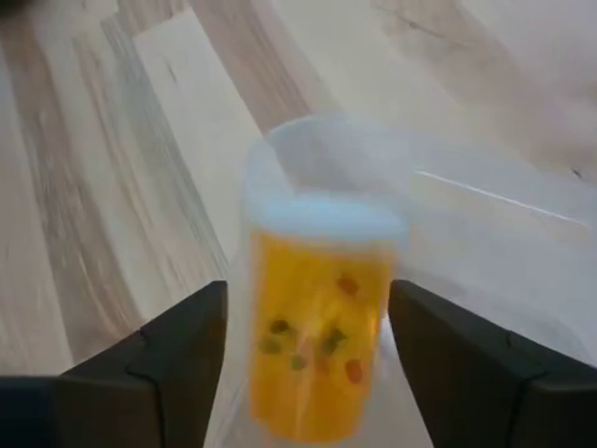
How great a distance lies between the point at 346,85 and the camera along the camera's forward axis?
8.58 inches

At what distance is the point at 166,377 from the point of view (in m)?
0.061

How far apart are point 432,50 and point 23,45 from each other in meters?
0.268

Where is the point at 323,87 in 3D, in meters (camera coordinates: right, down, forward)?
(0.013, -0.073, 0.220)

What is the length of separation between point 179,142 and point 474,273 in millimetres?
161

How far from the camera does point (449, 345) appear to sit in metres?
0.078

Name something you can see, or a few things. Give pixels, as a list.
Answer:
- pill bottle (316, 326)

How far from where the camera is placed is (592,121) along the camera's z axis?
0.193m

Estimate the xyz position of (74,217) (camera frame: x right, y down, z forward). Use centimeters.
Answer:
(-12.3, -0.4, 21.2)

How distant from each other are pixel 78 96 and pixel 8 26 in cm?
10.2

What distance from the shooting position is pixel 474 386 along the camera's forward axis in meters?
0.070

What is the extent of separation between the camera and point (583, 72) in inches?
7.95

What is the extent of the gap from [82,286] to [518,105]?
23.2 centimetres

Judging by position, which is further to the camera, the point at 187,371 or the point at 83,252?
the point at 83,252

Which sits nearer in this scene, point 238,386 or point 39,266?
point 238,386

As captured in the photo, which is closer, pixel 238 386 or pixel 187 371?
pixel 187 371

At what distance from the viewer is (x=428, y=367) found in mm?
86

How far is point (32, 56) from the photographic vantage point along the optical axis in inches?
10.29
